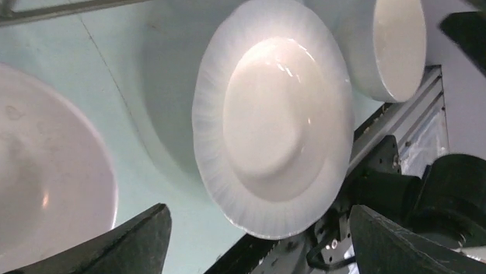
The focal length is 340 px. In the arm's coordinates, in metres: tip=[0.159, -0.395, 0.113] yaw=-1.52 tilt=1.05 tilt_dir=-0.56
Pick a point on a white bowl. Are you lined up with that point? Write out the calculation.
White bowl: at (23, 184)
Where the gripper would land if lowered straight down: (148, 190)
Gap right in the picture ≈ -0.072 m
Gap up in the picture ≈ 0.012 m
Picture right, in the arm's axes = (cos(yaw), sin(yaw)) = (cos(-1.52), sin(-1.52)) = (0.051, -0.999)
Picture up, in the arm's axes = (-sin(yaw), cos(yaw)) = (0.999, 0.051)
Move = gap right × picture right + gap up × picture up = -0.072 × (0.051, -0.999) + 0.012 × (0.999, 0.051) = (0.008, 0.073) m
Target = tip + move = (0.159, -0.395) + (0.008, 0.073) = (0.167, -0.322) m
Distance to move = √(0.008² + 0.073²) = 0.073 m
Lined up (within 0.02 m)? 0.073 ≥ 0.02, so no
